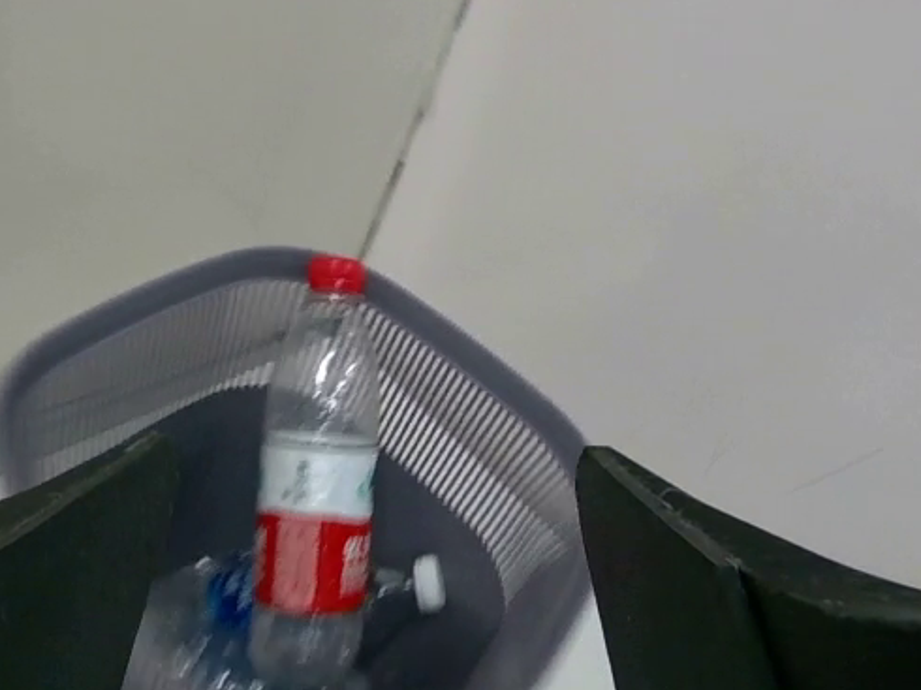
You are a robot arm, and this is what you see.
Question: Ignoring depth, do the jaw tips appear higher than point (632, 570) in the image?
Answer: yes

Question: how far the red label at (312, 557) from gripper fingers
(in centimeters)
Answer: 26

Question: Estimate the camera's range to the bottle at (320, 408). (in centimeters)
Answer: 40

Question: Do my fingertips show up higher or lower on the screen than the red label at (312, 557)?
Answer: higher

